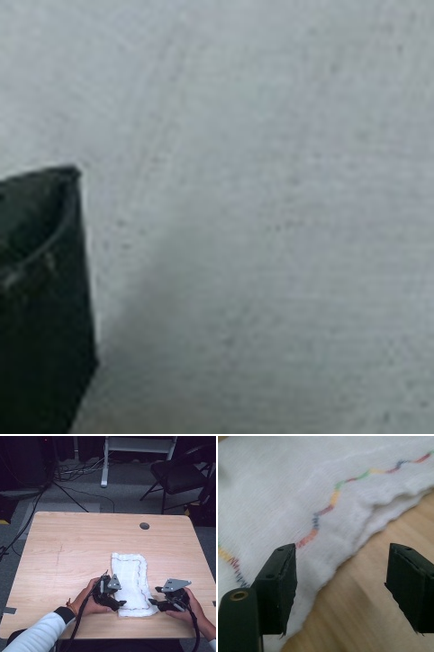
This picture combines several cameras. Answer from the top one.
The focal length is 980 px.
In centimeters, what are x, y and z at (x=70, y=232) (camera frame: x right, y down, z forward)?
(-1.3, 0.2, 9.4)

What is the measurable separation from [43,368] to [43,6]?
6.7 centimetres

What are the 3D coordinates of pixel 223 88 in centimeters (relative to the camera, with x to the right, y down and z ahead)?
(0.1, -1.6, 12.8)

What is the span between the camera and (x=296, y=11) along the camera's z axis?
132 millimetres

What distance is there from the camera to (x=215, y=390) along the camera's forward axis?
0.330 ft

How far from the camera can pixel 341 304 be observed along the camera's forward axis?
99 millimetres

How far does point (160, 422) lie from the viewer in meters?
0.103

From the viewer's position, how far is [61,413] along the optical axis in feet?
0.294

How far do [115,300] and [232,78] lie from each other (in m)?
0.037

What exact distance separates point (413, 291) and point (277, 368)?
0.052ft

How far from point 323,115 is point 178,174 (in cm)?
1.9

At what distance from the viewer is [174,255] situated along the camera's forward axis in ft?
0.350

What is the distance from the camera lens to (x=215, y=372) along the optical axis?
0.328 feet

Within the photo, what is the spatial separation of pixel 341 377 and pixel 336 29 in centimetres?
5.0

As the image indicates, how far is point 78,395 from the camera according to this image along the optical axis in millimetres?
94

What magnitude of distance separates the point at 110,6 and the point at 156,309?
51mm

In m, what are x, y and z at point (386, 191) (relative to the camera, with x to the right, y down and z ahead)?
(0.018, -0.003, 0.101)

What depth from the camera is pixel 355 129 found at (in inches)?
4.16
